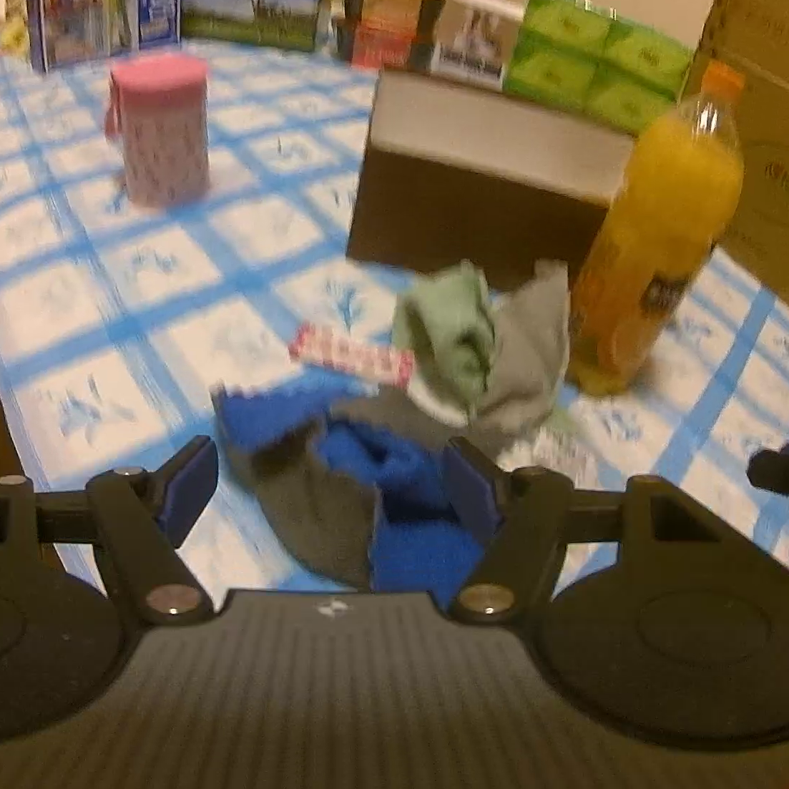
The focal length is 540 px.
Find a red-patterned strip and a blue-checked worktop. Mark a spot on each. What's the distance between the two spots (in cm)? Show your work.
Red-patterned strip: at (354, 358), depth ≈ 39.3 cm
Blue-checked worktop: at (75, 265), depth ≈ 43.1 cm
Gap across the image ≈ 25.3 cm
Depth gap = 43.1 - 39.3 = 3.8 cm
Distance = sqrt(gap across the image^2 + depth gap^2) = sqrt(25.3^2 + 3.8^2) = 25.6 cm
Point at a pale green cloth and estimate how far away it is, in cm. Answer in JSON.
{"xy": [451, 336], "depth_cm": 35.3}
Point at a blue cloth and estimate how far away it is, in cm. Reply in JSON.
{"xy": [404, 508], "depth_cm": 26.5}
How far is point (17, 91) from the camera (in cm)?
69.8
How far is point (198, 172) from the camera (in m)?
0.500
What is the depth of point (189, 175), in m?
0.494
